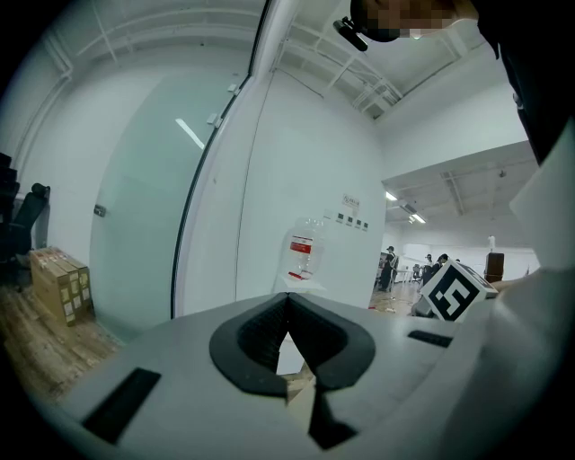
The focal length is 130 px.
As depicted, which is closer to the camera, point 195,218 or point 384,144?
point 195,218

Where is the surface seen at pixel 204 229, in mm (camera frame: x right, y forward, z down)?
(-583, 864, 9)

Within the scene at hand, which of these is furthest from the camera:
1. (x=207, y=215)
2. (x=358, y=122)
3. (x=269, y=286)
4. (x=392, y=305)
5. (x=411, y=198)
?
(x=411, y=198)

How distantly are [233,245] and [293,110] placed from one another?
4.610 ft

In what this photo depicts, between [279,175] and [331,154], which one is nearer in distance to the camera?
[279,175]

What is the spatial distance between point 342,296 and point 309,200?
3.311ft

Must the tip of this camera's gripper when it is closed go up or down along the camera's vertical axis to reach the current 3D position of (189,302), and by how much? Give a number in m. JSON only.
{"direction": "down", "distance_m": 0.449}

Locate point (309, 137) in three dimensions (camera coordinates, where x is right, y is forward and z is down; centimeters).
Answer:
(21.1, 115.1, -87.8)

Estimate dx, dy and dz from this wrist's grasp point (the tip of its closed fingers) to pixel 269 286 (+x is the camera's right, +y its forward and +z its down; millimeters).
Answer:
(-152, 898, 402)

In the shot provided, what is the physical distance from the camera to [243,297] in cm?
93.8

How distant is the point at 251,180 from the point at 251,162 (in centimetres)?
15.2

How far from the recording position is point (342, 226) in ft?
4.044

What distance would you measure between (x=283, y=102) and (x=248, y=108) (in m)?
0.376

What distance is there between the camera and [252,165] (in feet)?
3.236

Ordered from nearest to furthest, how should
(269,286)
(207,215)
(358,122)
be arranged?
1. (207,215)
2. (269,286)
3. (358,122)

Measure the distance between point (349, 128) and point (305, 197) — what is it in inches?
44.80

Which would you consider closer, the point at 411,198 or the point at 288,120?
the point at 288,120

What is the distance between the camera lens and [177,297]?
56.1cm

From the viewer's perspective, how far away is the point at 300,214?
3.609 ft

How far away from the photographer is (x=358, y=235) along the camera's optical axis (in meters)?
1.304

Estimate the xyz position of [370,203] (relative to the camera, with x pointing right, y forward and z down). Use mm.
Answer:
(937, 1378, -280)

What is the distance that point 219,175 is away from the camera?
0.903 meters

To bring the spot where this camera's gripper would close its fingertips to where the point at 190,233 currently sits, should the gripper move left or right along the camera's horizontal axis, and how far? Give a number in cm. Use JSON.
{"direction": "left", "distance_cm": 52.6}

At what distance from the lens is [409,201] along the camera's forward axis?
120.99 inches

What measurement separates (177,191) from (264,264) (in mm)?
746

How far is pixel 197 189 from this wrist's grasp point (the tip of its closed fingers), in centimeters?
75.7

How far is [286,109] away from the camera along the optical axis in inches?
42.81
